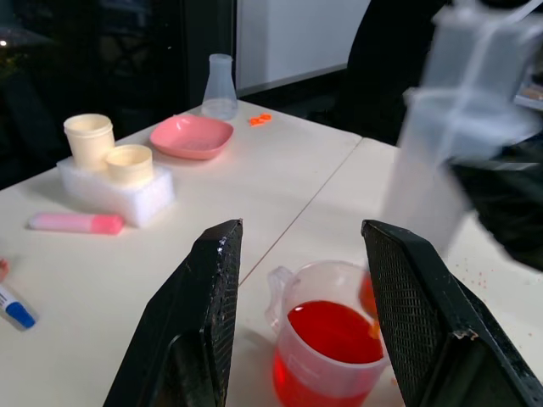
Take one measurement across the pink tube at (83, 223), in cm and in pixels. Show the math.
Actual size: about 12.0 cm
Endpoints: (28, 222), (124, 225)
Apparent size = sqrt((124 - 28)^2 + (225 - 222)^2) = 96 px
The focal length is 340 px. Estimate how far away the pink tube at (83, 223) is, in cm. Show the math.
Distance = focal length * actual size / apparent size = 340 * 12.0 / 96 = 42.5 cm
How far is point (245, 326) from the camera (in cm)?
34.0
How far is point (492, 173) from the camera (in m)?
0.135
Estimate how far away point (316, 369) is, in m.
0.226
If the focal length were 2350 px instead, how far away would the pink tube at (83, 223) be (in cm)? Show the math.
Distance = focal length * actual size / apparent size = 2350 * 12.0 / 96 = 293.8 cm
